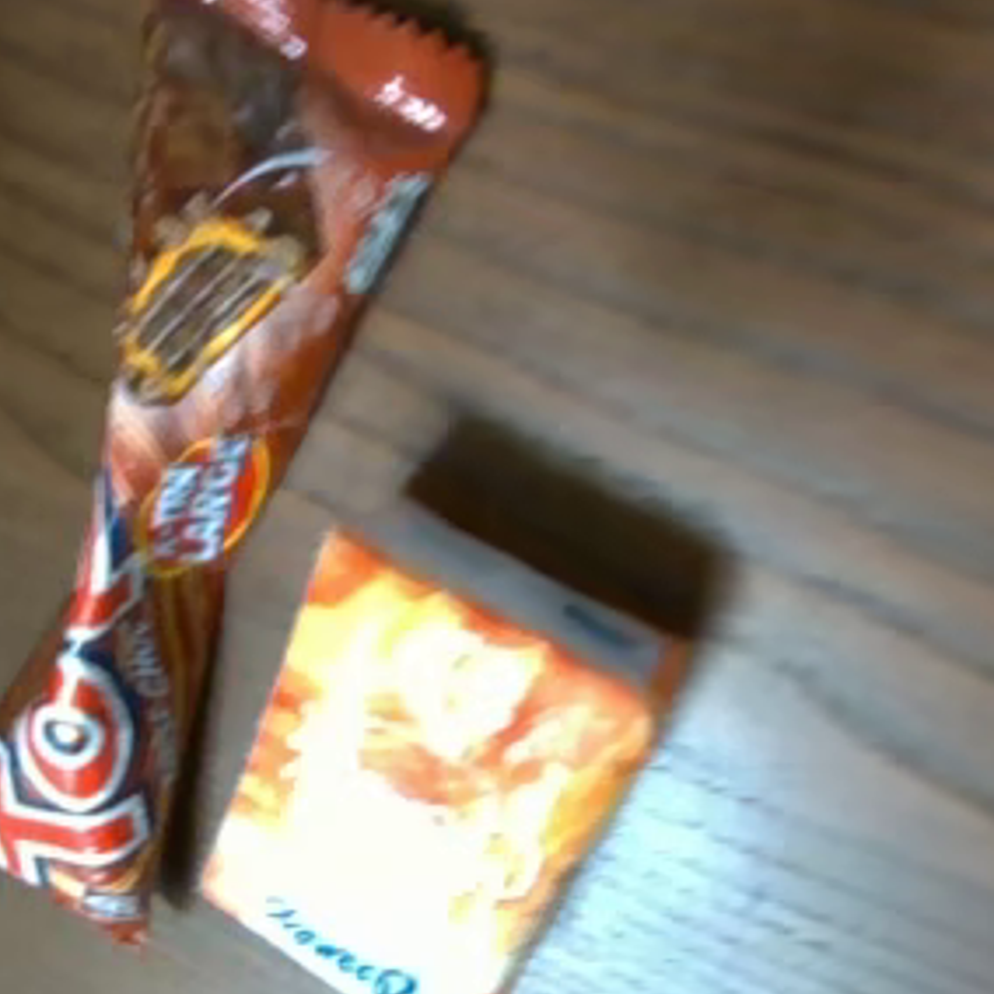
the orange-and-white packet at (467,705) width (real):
2.0 in
